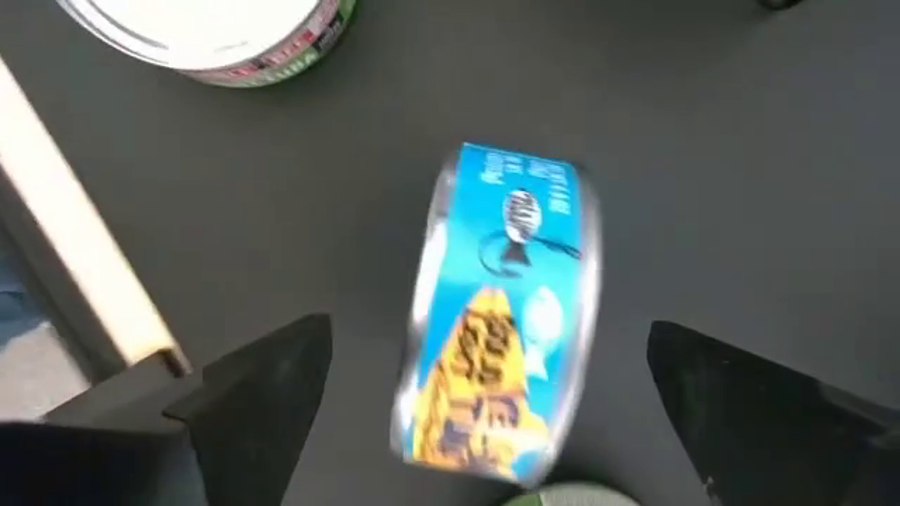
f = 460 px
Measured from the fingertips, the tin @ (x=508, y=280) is 1.1 in away.
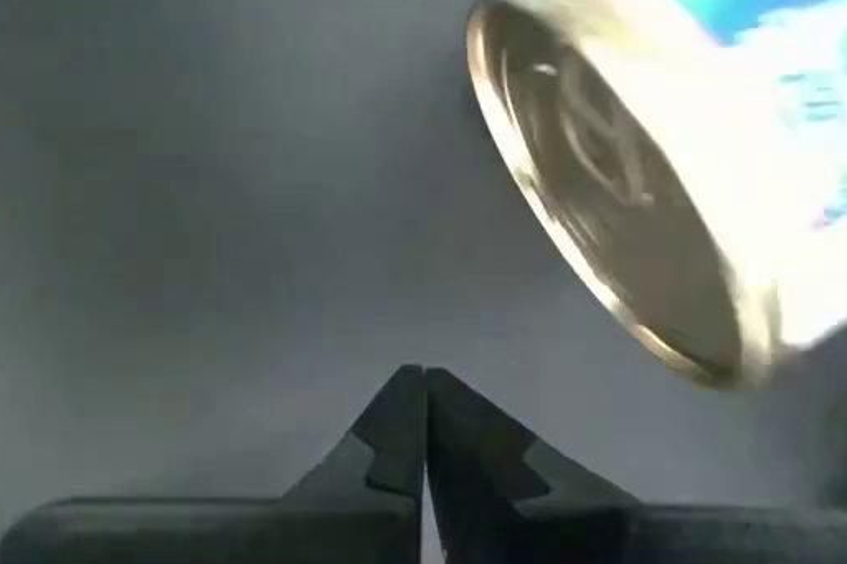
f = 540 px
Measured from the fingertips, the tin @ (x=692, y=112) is 2.6 in away.
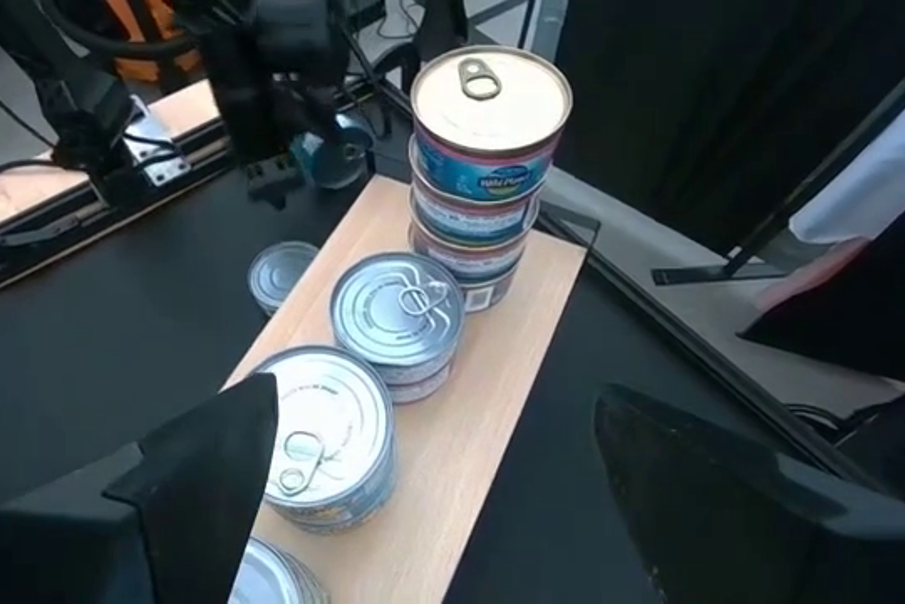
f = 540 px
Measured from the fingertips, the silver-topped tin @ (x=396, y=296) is 9.6 in away.
